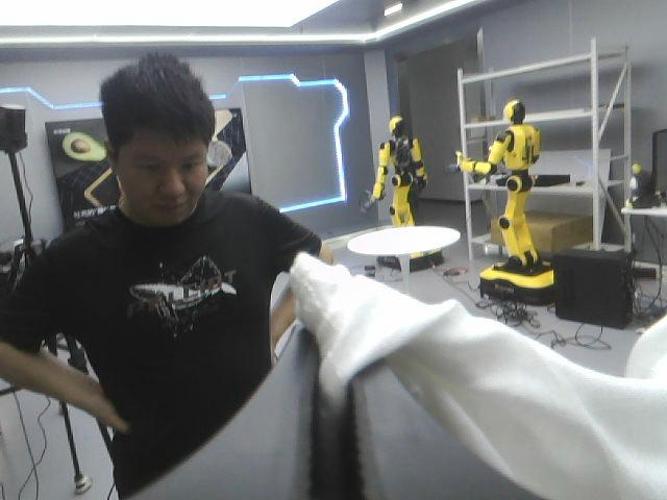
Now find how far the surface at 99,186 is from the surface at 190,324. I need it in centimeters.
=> About 377.8 cm, straight-line.
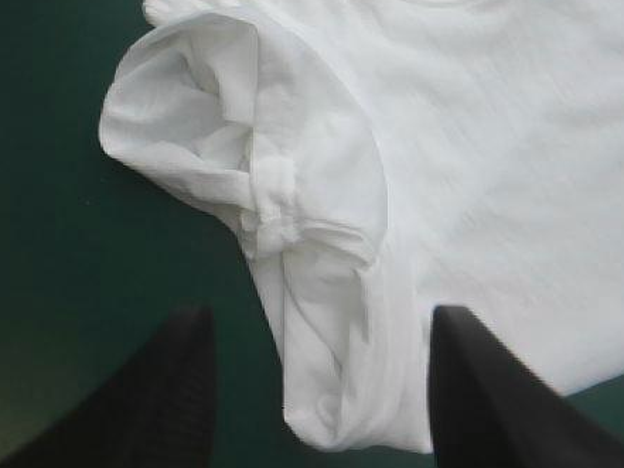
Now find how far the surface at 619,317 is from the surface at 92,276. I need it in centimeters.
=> About 25.8 cm, straight-line.
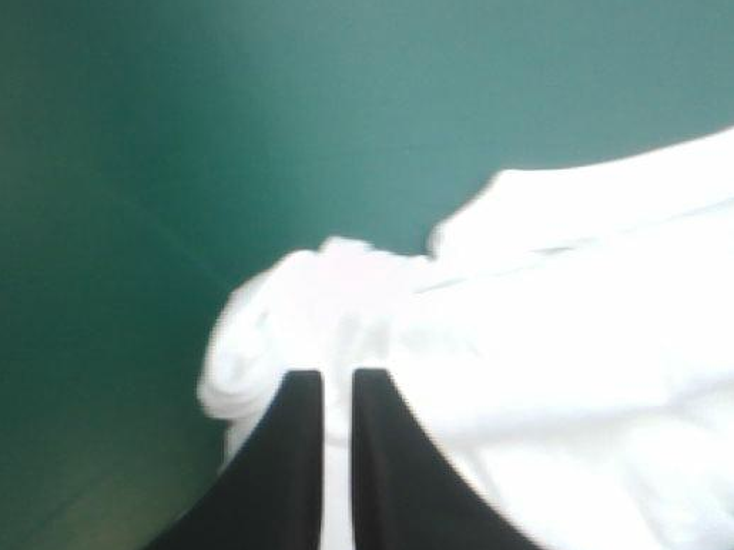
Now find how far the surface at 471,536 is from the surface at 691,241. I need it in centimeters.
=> About 17.8 cm, straight-line.
